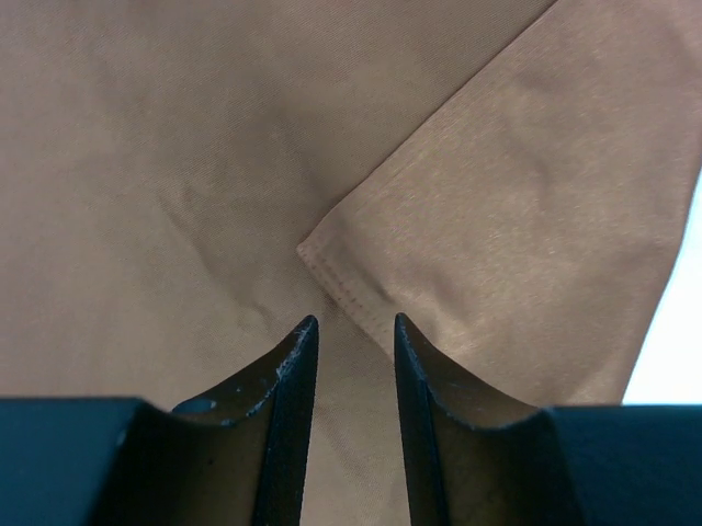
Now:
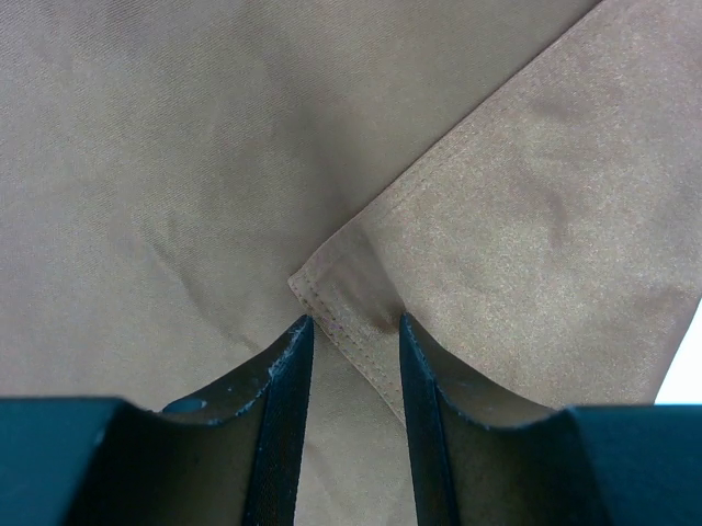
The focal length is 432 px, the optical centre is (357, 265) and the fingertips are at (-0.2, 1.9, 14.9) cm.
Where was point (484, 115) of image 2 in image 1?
[474, 88]
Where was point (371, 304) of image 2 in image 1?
[376, 267]
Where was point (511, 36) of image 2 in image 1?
[497, 15]
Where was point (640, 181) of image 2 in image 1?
[618, 146]
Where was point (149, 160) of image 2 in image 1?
[166, 134]
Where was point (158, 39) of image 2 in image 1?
[175, 22]
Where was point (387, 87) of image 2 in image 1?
[384, 64]
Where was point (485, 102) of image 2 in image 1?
[475, 76]
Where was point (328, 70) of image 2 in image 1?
[331, 50]
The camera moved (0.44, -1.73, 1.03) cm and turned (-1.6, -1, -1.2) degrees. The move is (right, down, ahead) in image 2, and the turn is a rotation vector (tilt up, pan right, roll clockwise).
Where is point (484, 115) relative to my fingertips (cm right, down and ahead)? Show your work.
Match in image 1: (474, 88)
Lens distortion: small
With the camera's turn undone = (474, 88) rotated by (1.6, 1, 1.2) degrees = (487, 75)
Parallax in y = 75 - 115 = -40 px
Pixels from centre = 75 - 265 = -190 px
Depth = (focal length * move down - pixels from centre * move ahead) / parallax = (432 * (-1.73) - (-190) * 1.03) / (-40) = (-747.36 - (-195.7)) / (-40) = -551.66 / (-40) = 13.8 cm
Right of the camera = (x - centre x) * depth / focal length = (484 - 357) * 13.8 / 432 = 4.1 cm
Down from the camera = (y - centre y) * depth / focal length = (115 - 265) * 13.8 / 432 = -4.8 cm
From the fingertips = (right, down, depth) - fingertips = (4.1, -4.8, 13.8) - (-0.2, 1.9, 14.9) = (4.3, -6.7, -1.1) cm
Between the fingers? no
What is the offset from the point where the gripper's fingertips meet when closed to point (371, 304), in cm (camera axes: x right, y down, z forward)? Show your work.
Match in image 1: (376, 267)
Lens distortion: small
With the camera's turn undone = (376, 267) rotated by (1.6, 1, 1.2) degrees = (384, 255)
Parallax in y = 255 - 304 = -49 px
Pixels from centre = 255 - 265 = -10 px
Depth = (focal length * move down - pixels from centre * move ahead) / parallax = (432 * (-1.73) - (-10) * 1.03) / (-49) = (-747.36 - (-10.3)) / (-49) = -737.06 / (-49) = 15.0 cm
Right of the camera = (x - centre x) * depth / focal length = (371 - 357) * 15.0 / 432 = 0.5 cm
Down from the camera = (y - centre y) * depth / focal length = (304 - 265) * 15.0 / 432 = 1.4 cm
From the fingertips = (right, down, depth) - fingertips = (0.5, 1.4, 15.0) - (-0.2, 1.9, 14.9) = (0.7, -0.5, 0.1) cm
Between the fingers? yes
